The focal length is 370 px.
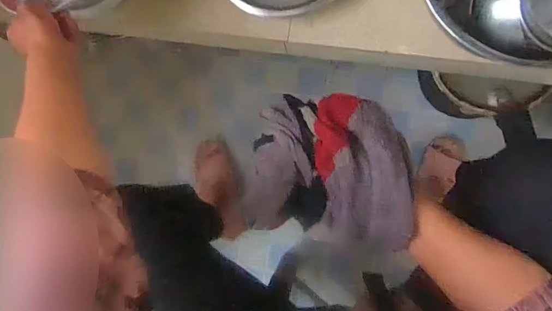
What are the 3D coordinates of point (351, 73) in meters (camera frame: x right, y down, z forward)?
(0.184, -0.200, 0.905)

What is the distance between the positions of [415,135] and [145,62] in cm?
70.5

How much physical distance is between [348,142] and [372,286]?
0.28 metres

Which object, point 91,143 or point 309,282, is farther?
point 309,282

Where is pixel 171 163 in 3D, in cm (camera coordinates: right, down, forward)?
(-29.2, 2.2, 102.3)

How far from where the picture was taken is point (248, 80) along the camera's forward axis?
37.77 inches

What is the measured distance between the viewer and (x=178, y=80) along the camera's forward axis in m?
0.98

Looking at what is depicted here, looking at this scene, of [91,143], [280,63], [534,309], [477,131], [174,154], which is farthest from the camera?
[174,154]

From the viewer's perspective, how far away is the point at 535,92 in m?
0.72

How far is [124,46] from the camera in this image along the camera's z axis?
3.014ft

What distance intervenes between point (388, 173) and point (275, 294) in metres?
0.32

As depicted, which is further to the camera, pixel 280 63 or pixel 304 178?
pixel 280 63

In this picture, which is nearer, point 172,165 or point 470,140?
point 470,140

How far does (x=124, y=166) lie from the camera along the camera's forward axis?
99.9cm

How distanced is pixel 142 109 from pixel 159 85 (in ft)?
0.26

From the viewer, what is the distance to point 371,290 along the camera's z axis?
547mm

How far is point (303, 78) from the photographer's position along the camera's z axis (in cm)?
91.7

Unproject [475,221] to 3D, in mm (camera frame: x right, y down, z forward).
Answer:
(344, 113, 633)

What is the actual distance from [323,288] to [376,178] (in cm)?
51.9

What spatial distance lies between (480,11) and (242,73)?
2.034 feet

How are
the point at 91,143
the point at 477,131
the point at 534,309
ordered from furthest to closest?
the point at 477,131 → the point at 91,143 → the point at 534,309

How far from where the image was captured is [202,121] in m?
1.01

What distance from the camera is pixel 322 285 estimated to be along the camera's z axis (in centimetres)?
82.7
